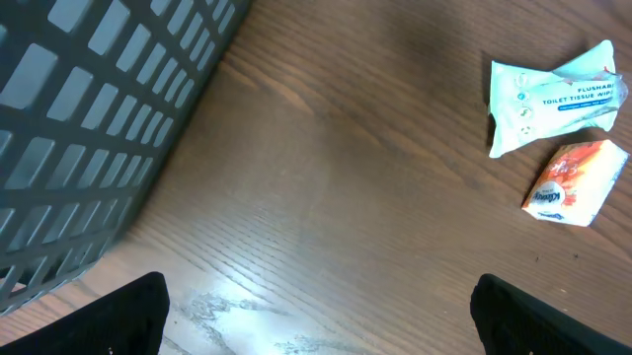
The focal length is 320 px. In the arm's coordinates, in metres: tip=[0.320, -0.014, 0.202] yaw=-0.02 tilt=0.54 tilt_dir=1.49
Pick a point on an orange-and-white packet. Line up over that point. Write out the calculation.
Orange-and-white packet: at (567, 196)
Going straight down, the gripper lands at: (309, 232)
Offset right in the picture: about 0.216 m
Offset up in the picture: about 0.034 m
Picture right, in the arm's axes = (cos(yaw), sin(yaw)) = (cos(-0.02), sin(-0.02)) = (1.000, -0.020)
Picture up, in the arm's axes = (-sin(yaw), cos(yaw)) = (0.020, 1.000)
Move = offset right * picture right + offset up * picture up = 0.216 * (1.000, -0.020) + 0.034 * (0.020, 1.000) = (0.217, 0.030) m
New position = tip + move = (0.320, -0.014) + (0.217, 0.030) = (0.537, 0.016) m
Length of the move = sqrt(0.217^2 + 0.030^2) = 0.219 m
Lined up already (within 0.02 m)? 0.219 >= 0.02, so no
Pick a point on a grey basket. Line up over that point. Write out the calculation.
Grey basket: at (109, 62)
Going straight down, the gripper lands at: (309, 232)
Offset right in the picture: about -0.105 m
Offset up in the picture: about 0.098 m
Picture right, in the arm's axes = (cos(yaw), sin(yaw)) = (cos(-0.02), sin(-0.02)) = (1.000, -0.020)
Picture up, in the arm's axes = (-sin(yaw), cos(yaw)) = (0.020, 1.000)
Move = offset right * picture right + offset up * picture up = -0.105 * (1.000, -0.020) + 0.098 * (0.020, 1.000) = (-0.103, 0.100) m
New position = tip + move = (0.320, -0.014) + (-0.103, 0.100) = (0.217, 0.086) m
Length of the move = sqrt((-0.103)^2 + 0.100^2) = 0.144 m
Lined up already (within 0.02 m)? 0.144 >= 0.02, so no
